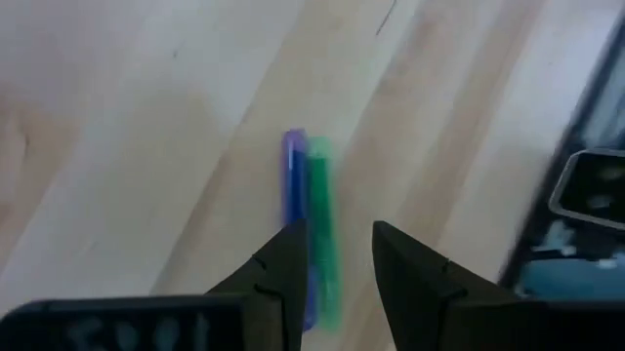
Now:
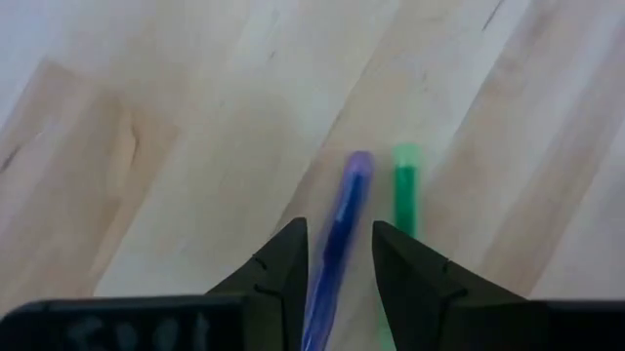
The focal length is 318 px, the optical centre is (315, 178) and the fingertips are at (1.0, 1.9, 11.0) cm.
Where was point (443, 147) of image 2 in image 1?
[346, 139]
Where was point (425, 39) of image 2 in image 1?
[325, 41]
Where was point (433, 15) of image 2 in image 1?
[331, 19]
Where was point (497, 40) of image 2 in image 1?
[389, 45]
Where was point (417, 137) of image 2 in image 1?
[320, 131]
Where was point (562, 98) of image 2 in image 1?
[444, 97]
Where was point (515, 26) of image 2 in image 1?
[403, 33]
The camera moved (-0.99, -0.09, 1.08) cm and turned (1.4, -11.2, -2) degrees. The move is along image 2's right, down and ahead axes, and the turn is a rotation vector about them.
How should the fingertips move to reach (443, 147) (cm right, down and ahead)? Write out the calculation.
Same point in image 1: (346, 139)
Lens distortion: small
With the camera's turn undone = (346, 139) rotated by (-1.4, 11.2, 2) degrees = (412, 148)
Shift in x = 412 - 443 = -31 px
Pixels from centre = 412 - 315 = 97 px
Depth = (focal length × move right - pixels from centre × move ahead) / shift = (318 × (-0.99) - 97 × 1.08) / (-31) = (-314.82 - 104.76) / (-31) = -419.58 / (-31) = 13.5 cm
Right of the camera = (x - centre x) × depth / focal length = (443 - 315) × 13.5 / 318 = 5.4 cm
Down from the camera = (y - centre y) × depth / focal length = (147 - 178) × 13.5 / 318 = -1.3 cm
From the fingertips = (right, down, depth) - fingertips = (5.4, -1.3, 13.5) - (1.0, 1.9, 11.0) = (4.4, -3.2, 2.5) cm
Would the fingertips close on that exact spot? no
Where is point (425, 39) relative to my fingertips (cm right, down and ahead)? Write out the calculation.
Same point in image 1: (325, 41)
Lens distortion: small
With the camera's turn undone = (325, 41) rotated by (-1.4, 11.2, 2) degrees = (393, 48)
Shift in x = 393 - 425 = -32 px
Pixels from centre = 393 - 315 = 78 px
Depth = (focal length × move right - pixels from centre × move ahead) / shift = (318 × (-0.99) - 78 × 1.08) / (-32) = (-314.82 - 84.24) / (-32) = -399.06 / (-32) = 12.5 cm
Right of the camera = (x - centre x) × depth / focal length = (425 - 315) × 12.5 / 318 = 4.3 cm
Down from the camera = (y - centre y) × depth / focal length = (39 - 178) × 12.5 / 318 = -5.5 cm
From the fingertips = (right, down, depth) - fingertips = (4.3, -5.5, 12.5) - (1.0, 1.9, 11.0) = (3.3, -7.4, 1.5) cm
Would the fingertips close on that exact spot? no
